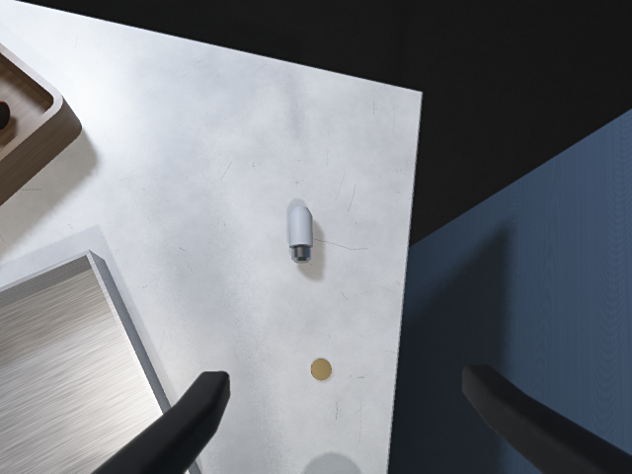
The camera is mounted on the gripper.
<question>How far back from the lens is the plug at (300, 234) (cm)? Answer in JSON.</question>
<answer>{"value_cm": 40.1}</answer>
<question>which of point (118, 4) and point (187, 386) does the camera see from farther away
Answer in JSON.</question>
<answer>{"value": "point (118, 4)"}</answer>
<question>Which object, point (453, 403) or the coin at (321, 369), has more distance to the camera? Answer in JSON.</question>
<answer>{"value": "point (453, 403)"}</answer>
